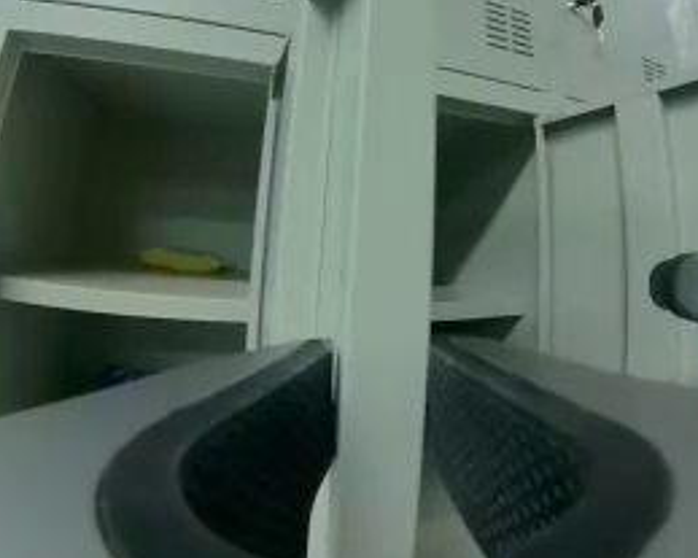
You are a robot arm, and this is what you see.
Depth to the point at (642,349), please.
Answer:
About 32.1 cm.
camera to the point at (249,322) distance pls
Answer:
About 33.2 cm.
between the point at (154,76) and the point at (518,243) which is further from camera
Answer:
The point at (518,243).
Seen from the camera, which is farther off, the point at (39,163) or the point at (87,252)?
Answer:
The point at (87,252).
I want to know how far the point at (87,252) is from the point at (451,98).
Answer:
About 57.9 cm.
distance from camera to the point at (451,98)?
Answer:
About 36.8 cm.
Based on this photo, what's the distance between the point at (249,322) and the point at (518,243)?
Answer:
About 32.7 cm.
